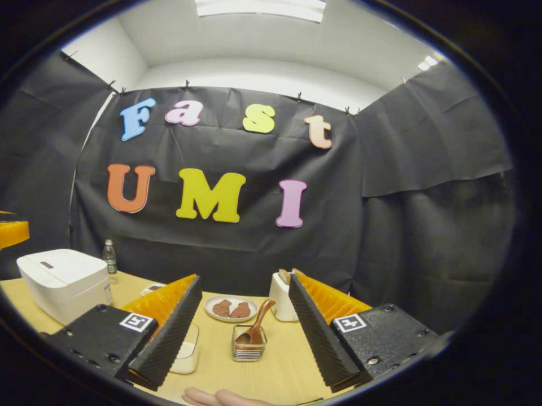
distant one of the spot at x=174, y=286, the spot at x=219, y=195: spot at x=219, y=195
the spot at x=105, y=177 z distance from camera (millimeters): 694
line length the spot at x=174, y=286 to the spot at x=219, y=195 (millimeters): 874
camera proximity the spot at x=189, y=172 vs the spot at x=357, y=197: spot at x=189, y=172
